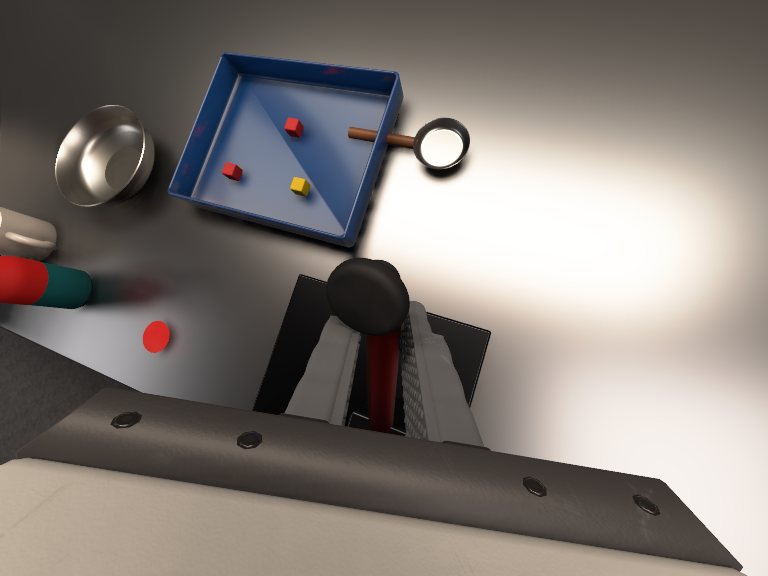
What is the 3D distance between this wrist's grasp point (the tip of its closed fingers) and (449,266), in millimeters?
207

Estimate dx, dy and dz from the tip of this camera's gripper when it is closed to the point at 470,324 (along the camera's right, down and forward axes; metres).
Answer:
(0.098, 0.025, 0.172)

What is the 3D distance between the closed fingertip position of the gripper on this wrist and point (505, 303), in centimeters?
21.6

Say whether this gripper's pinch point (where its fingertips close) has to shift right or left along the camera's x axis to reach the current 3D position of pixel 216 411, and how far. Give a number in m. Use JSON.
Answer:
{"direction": "left", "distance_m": 0.036}

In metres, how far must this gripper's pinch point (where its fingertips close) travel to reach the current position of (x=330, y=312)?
0.205

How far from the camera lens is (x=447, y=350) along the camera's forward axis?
147 millimetres

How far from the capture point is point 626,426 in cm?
33.1

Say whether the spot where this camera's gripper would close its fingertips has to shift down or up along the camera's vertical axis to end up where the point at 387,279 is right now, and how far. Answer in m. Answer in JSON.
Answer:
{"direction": "up", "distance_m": 0.019}

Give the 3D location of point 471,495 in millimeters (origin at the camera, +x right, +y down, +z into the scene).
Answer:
(17, 40, 64)

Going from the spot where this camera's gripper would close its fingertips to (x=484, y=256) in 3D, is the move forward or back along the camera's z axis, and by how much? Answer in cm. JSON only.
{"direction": "forward", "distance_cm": 18.1}

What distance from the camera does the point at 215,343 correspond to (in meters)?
0.445

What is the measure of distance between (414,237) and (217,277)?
0.276 metres

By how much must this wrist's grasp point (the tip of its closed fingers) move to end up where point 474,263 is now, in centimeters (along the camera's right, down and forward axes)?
(10.5, -4.5, 18.2)

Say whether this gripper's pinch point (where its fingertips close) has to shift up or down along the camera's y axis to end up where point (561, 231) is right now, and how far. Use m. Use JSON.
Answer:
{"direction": "up", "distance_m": 0.079}

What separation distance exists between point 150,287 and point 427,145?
1.424 feet

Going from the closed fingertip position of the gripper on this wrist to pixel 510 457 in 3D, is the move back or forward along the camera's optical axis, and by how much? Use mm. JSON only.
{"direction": "back", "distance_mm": 132}

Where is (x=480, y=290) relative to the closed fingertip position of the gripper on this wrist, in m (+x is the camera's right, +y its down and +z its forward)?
(0.110, -0.013, 0.176)

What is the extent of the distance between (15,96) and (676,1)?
3.447 ft

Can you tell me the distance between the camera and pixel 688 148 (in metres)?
0.362

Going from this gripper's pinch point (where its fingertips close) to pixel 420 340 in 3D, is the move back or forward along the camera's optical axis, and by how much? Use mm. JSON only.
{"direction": "back", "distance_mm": 56}
